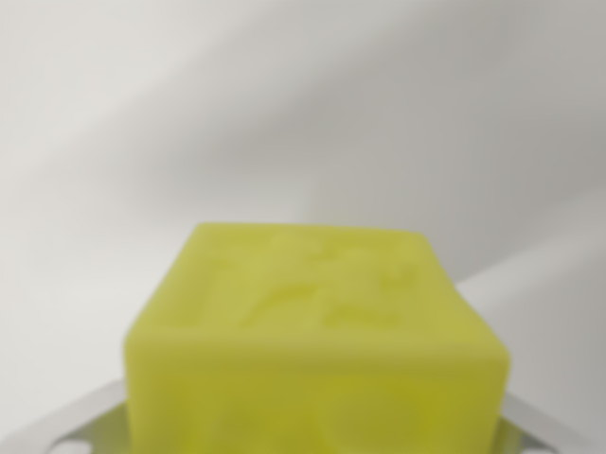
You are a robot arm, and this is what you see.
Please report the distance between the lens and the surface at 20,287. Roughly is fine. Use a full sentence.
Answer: The distance from the camera to the surface at 20,287 is 17 cm.
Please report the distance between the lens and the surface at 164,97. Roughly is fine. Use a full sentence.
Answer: The distance from the camera to the surface at 164,97 is 15 cm.
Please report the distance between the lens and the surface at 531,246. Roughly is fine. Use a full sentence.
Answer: The distance from the camera to the surface at 531,246 is 17 cm.
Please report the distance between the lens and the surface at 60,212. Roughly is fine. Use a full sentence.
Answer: The distance from the camera to the surface at 60,212 is 16 cm.
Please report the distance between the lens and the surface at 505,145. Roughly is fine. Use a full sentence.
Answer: The distance from the camera to the surface at 505,145 is 16 cm.
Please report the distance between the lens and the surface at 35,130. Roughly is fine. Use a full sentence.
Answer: The distance from the camera to the surface at 35,130 is 15 cm.
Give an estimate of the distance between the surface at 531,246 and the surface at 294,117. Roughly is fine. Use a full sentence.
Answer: The vector from the surface at 531,246 to the surface at 294,117 has a length of 9 cm.
